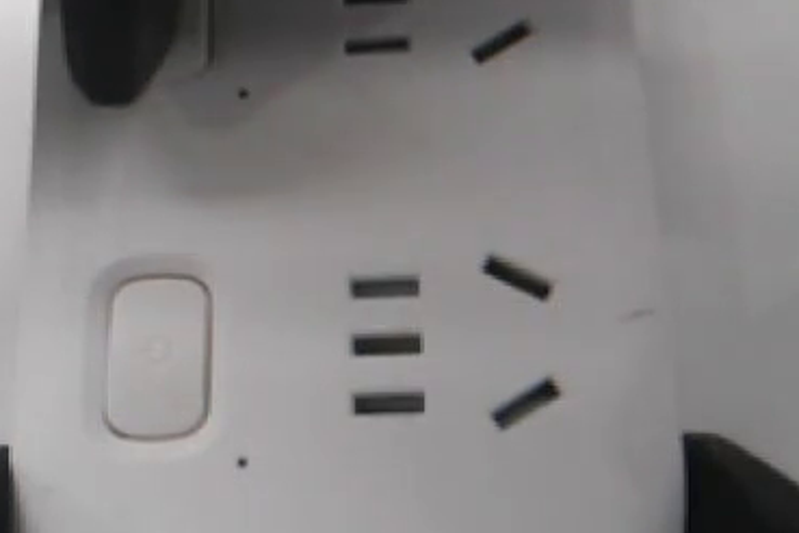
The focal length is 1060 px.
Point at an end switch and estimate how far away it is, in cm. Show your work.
Position in the image: (156, 358)
Edges: (155, 441), (161, 276)
Apparent span = sqrt((161 - 155)**2 + (441 - 276)**2) = 165 px
Actual span ~ 1.7 cm
Depth = focal length * actual span / apparent span = 1060 * 1.7 / 165 = 10.9 cm
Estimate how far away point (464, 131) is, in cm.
11.6
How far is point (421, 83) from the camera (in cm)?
11.8
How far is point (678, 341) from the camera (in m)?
0.142
